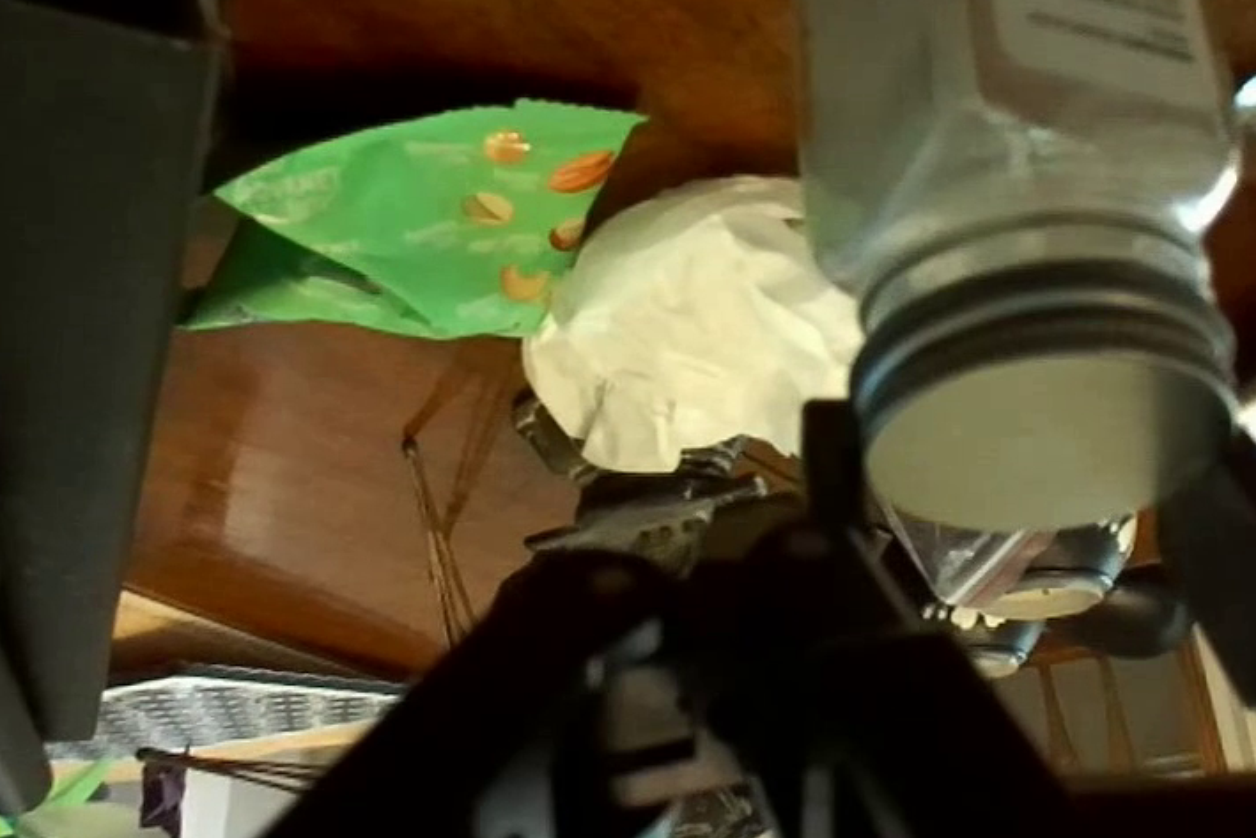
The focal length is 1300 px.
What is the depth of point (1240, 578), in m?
0.140
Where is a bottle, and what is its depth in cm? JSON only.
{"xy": [1019, 140], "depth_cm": 13.9}
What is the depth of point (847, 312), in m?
0.284
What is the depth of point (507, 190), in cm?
27.1
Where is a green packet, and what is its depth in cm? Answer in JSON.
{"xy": [413, 220], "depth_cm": 26.2}
